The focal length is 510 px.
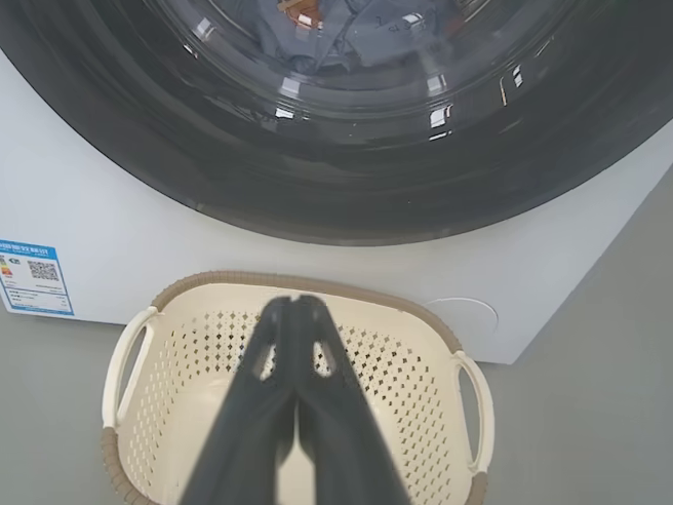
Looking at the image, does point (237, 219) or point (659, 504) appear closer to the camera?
point (237, 219)

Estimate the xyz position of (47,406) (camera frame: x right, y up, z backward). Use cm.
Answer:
(-26.4, -14.2, -45.1)

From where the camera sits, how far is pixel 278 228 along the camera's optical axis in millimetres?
367

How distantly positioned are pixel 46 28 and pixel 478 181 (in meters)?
0.278

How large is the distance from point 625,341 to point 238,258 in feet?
1.642

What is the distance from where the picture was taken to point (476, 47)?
34.0 cm

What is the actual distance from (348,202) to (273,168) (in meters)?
0.056

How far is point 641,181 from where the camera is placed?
0.395 metres

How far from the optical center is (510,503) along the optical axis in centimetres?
46.9

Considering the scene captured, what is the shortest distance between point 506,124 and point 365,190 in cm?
10.0

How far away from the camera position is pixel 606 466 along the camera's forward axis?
1.689 ft

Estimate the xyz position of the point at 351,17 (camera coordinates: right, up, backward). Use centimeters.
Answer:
(1.2, 17.4, -36.1)

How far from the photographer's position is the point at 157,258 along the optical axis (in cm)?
43.5

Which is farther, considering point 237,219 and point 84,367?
point 84,367

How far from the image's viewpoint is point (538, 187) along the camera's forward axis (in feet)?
1.103

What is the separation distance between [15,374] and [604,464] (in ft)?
1.900

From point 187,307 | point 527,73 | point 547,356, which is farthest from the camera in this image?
point 547,356

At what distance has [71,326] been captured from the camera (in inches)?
20.19

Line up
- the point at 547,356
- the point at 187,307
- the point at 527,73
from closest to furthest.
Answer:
1. the point at 527,73
2. the point at 187,307
3. the point at 547,356

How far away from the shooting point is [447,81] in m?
0.342

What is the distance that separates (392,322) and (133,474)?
245mm

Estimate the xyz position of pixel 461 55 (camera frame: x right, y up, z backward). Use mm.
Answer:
(88, 138, -346)

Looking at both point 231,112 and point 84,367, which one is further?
point 84,367
